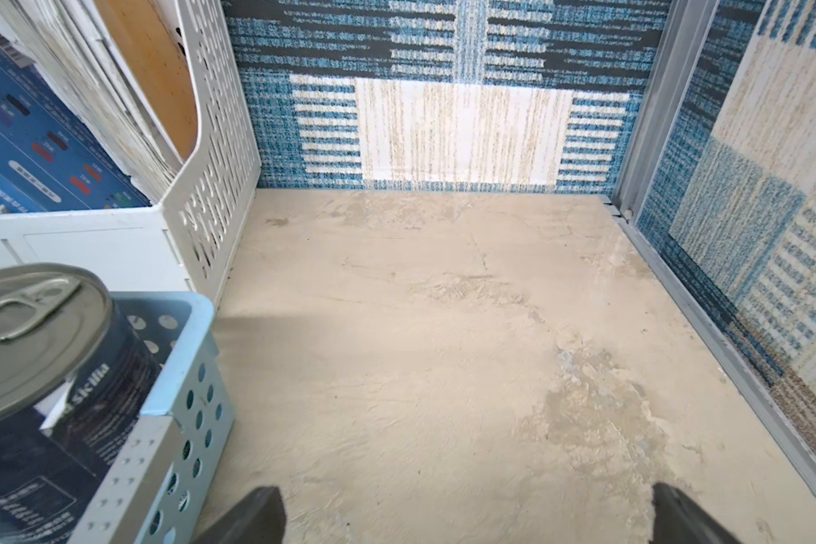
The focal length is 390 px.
| the basket at (x=164, y=246) lateral offset from the fingertips (inches) | 7.6 left |
| remaining stroke from the gripper tips to the basket at (x=164, y=246) (inches) | 6.6 |
